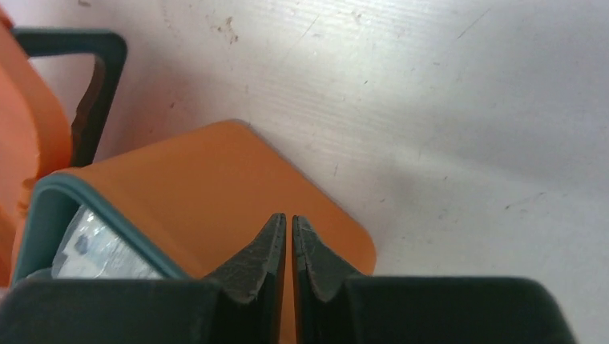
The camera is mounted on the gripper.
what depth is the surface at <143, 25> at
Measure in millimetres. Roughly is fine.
about 243 mm
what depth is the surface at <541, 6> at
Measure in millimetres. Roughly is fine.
about 165 mm
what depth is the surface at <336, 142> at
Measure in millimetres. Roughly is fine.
about 223 mm
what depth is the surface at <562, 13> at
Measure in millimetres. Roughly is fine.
about 163 mm
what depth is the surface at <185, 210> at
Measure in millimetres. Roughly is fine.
about 162 mm
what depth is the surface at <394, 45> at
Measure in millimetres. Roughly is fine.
about 192 mm
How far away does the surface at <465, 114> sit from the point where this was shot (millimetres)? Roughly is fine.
about 192 mm
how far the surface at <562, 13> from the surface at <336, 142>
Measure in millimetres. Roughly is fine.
about 128 mm
